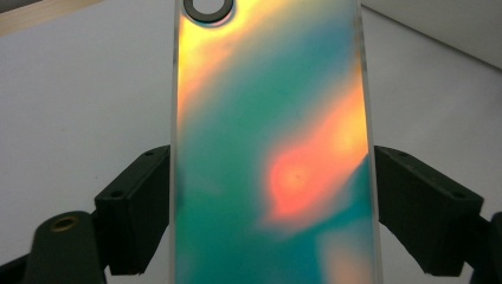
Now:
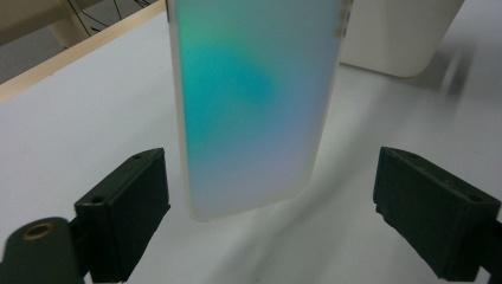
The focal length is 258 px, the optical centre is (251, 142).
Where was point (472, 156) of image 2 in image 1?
out of view
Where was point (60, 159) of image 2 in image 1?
[155, 71]
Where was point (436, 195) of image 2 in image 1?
on the gripper
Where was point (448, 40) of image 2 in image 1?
out of view
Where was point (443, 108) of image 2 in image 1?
out of view
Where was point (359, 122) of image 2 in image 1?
[460, 110]
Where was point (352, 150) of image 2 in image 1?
[449, 136]
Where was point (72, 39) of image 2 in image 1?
out of view
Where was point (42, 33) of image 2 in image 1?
out of view
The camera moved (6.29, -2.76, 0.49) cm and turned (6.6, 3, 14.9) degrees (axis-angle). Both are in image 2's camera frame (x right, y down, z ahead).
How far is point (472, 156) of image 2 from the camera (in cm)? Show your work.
In image 1: out of view, so can't triangulate
Estimated depth: about 19.5 cm
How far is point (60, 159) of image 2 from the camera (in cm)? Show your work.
In image 1: (155, 71)
Lens distortion: small
Without the rotation = (155, 71) rotated by (-6.6, -3, -14.9) degrees = (130, 129)
Shift in x = 130 - 60 = 70 px
Pixels from centre = 130 - 251 = -121 px
Depth = (focal length * move right - pixels from centre * move ahead) / shift = (258 * 6.29 - (-121) * 0.49) / 70 = (1622.82 - (-59.29)) / 70 = 1682.11 / 70 = 24.0 cm
